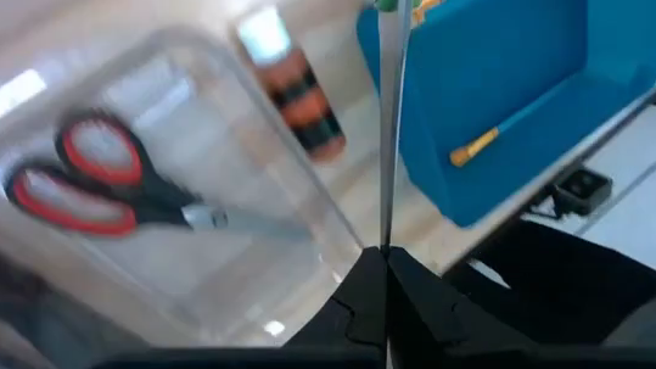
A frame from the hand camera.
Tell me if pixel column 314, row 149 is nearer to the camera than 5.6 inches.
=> No
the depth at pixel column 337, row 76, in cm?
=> Measured from the camera, pixel column 337, row 76 is 28.8 centimeters away.
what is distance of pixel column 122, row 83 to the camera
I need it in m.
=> From the lens, pixel column 122, row 83 is about 0.233 meters away.
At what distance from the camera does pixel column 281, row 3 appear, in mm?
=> The distance between the lens and pixel column 281, row 3 is 253 millimeters.
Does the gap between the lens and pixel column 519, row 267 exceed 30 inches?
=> Yes
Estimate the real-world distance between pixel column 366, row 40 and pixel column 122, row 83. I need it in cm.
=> Pixel column 122, row 83 lies at a distance from pixel column 366, row 40 of about 15.7 centimeters.
